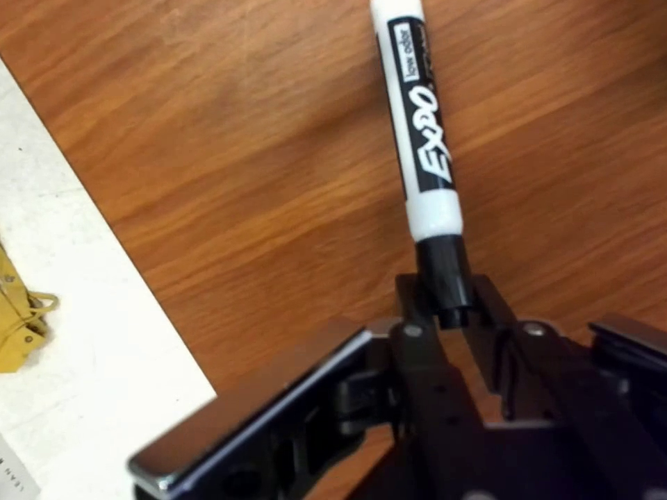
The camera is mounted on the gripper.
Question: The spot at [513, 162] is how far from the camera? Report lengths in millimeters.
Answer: Approx. 205 millimeters.

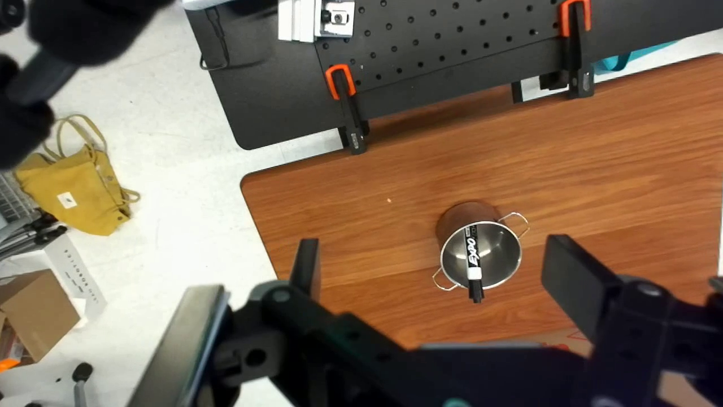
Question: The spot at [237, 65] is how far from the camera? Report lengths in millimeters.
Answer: Approx. 504 millimeters.

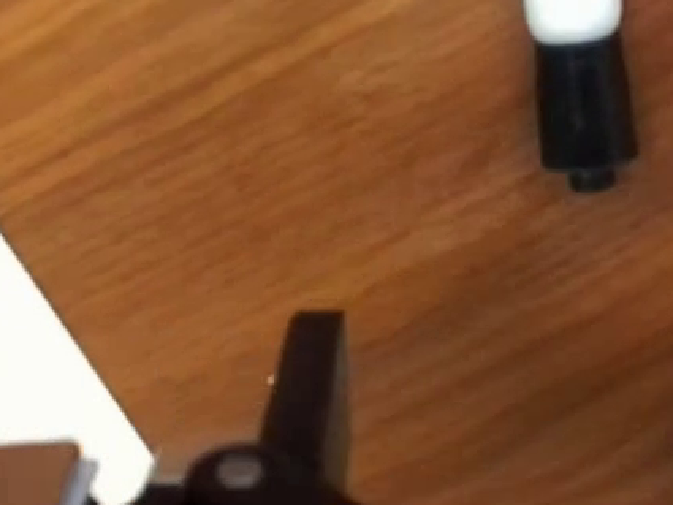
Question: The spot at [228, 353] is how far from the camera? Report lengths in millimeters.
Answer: Approx. 246 millimeters.

